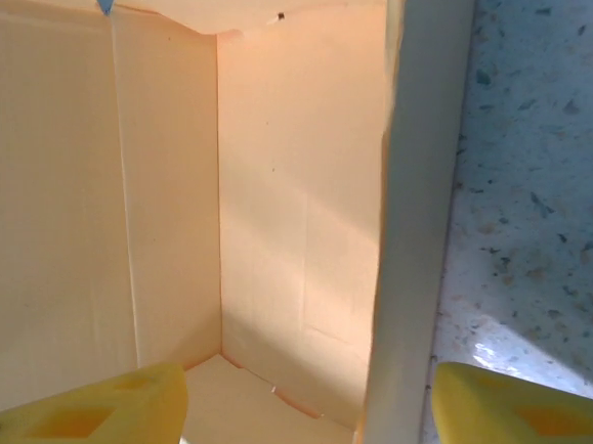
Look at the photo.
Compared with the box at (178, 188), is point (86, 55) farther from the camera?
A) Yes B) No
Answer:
B
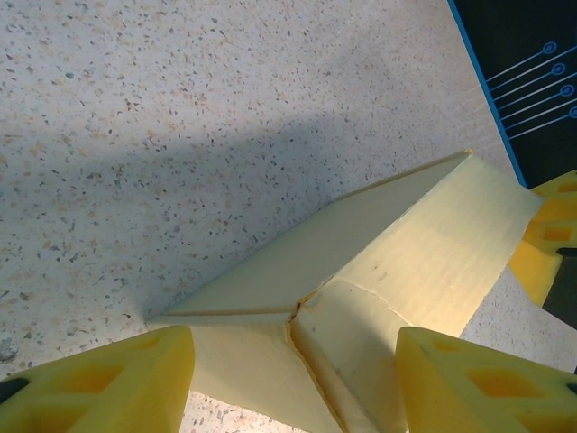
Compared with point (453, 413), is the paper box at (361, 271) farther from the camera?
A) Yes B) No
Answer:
A
